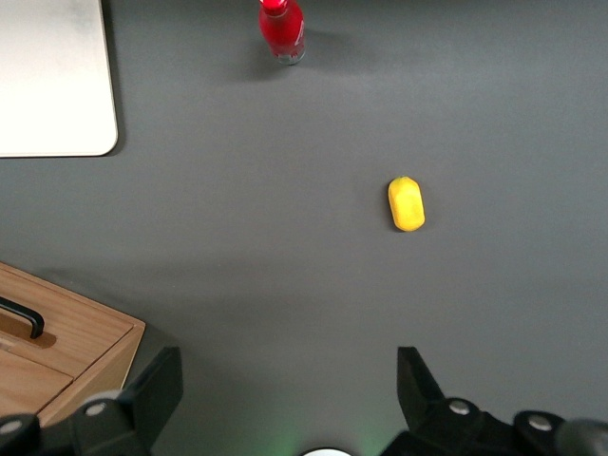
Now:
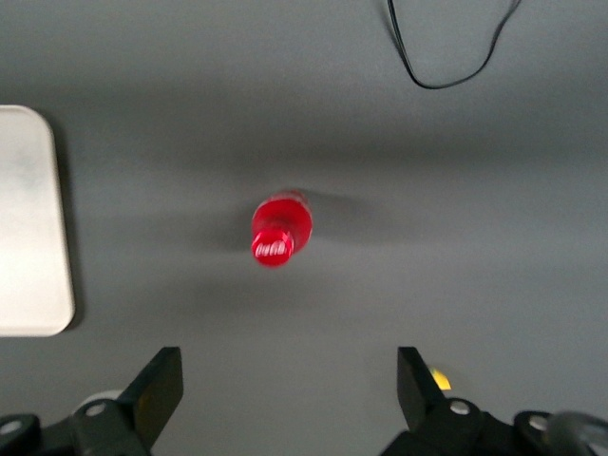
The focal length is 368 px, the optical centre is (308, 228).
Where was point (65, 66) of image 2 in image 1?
out of view
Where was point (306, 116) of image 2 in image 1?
out of view
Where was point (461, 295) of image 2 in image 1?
[428, 119]
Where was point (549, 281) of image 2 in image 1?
[500, 106]
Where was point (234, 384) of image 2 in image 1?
[245, 198]
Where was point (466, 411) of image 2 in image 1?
on the gripper
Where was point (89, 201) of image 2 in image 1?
[130, 41]
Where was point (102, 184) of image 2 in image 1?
[139, 26]
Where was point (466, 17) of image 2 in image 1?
out of view
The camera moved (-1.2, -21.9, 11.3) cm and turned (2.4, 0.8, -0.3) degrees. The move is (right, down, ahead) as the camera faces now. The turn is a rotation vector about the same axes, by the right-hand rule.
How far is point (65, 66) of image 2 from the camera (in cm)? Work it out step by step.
In image 1: out of view, so can't triangulate
Depth by eye ≈ 39.2 cm
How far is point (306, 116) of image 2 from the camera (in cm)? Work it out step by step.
In image 1: out of view, so can't triangulate
Depth by eye ≈ 40.0 cm
